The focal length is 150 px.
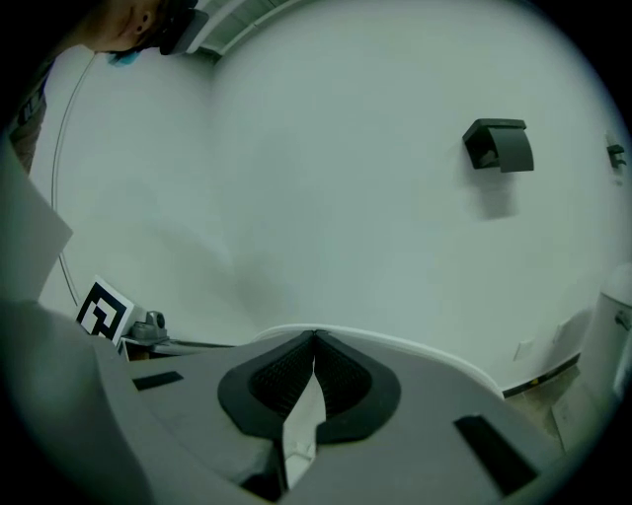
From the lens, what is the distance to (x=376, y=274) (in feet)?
1.437

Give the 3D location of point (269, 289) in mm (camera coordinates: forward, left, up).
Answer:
(659, 218, -165)

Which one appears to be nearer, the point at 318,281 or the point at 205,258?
the point at 318,281

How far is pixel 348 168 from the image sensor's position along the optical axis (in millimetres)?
414

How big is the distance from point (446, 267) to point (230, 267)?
3.039 feet

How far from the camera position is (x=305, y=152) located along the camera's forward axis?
1.516 ft

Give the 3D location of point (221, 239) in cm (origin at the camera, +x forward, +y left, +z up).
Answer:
(72.3, 51.0, 7.9)

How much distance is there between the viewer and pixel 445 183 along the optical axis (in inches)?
12.01

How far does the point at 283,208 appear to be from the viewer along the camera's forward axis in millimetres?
542

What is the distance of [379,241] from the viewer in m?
0.417

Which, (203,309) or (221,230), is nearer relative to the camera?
(203,309)

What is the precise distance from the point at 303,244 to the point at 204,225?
0.547 metres

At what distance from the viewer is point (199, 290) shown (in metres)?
0.583

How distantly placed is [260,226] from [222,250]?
0.296 m

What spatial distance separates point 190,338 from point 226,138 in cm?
103.1

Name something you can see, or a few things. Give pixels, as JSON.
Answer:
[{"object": "black box", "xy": [498, 144]}]

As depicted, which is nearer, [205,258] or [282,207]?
[282,207]

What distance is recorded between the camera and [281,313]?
25.73 inches
